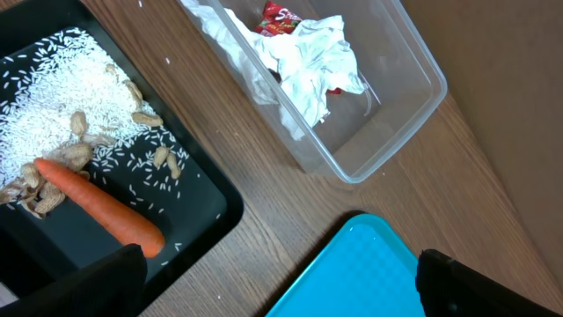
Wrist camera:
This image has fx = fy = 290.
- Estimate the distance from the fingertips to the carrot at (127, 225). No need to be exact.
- The fingertips are 9 inches from the carrot at (127, 225).
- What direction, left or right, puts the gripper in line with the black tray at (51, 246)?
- Left.
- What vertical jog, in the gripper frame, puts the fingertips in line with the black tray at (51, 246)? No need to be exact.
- For the arm to point straight at the black tray at (51, 246), its up/down shift in the end effector's frame is 5 inches down.
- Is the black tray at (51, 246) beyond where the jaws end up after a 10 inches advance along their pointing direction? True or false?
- False.
